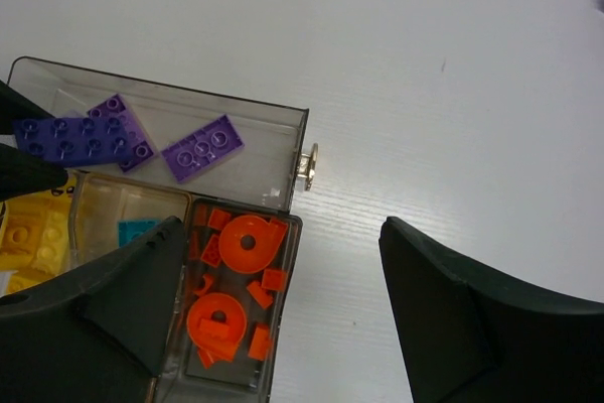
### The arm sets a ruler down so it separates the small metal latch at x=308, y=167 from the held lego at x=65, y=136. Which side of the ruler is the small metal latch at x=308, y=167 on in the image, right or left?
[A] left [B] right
[B]

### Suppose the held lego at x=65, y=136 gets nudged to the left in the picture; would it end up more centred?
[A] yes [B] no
[B]

